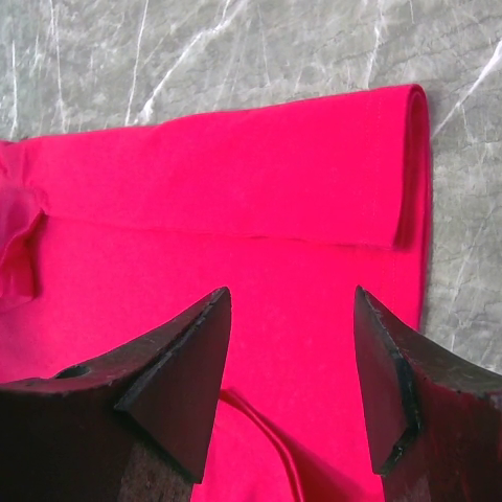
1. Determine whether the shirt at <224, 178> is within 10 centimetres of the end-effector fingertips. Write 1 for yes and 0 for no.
0
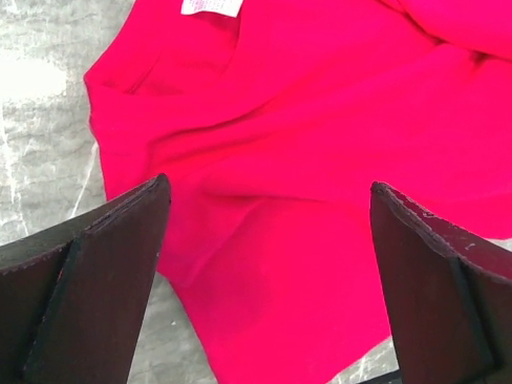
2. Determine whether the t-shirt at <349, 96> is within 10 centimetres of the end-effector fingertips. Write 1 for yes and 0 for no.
0
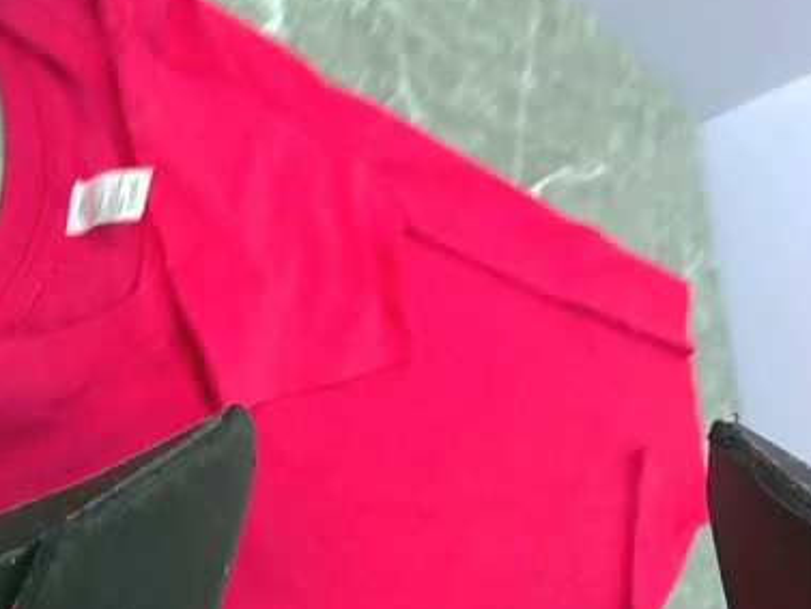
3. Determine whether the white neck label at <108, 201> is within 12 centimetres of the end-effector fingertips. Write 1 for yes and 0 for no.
0
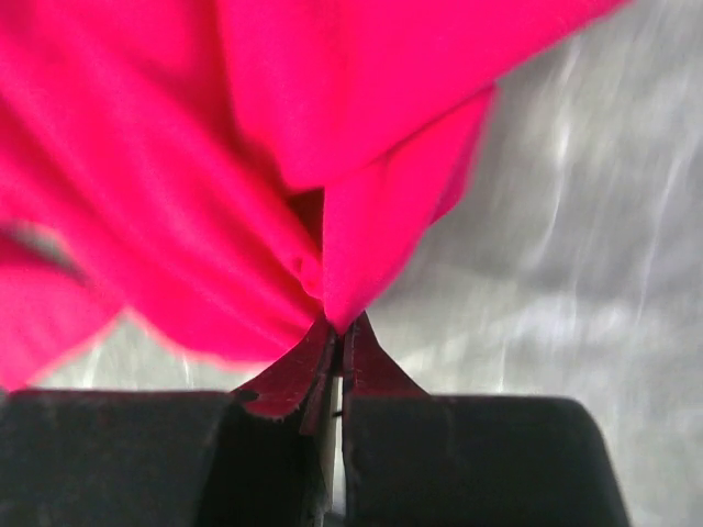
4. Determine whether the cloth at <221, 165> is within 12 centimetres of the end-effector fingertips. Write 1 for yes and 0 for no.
1
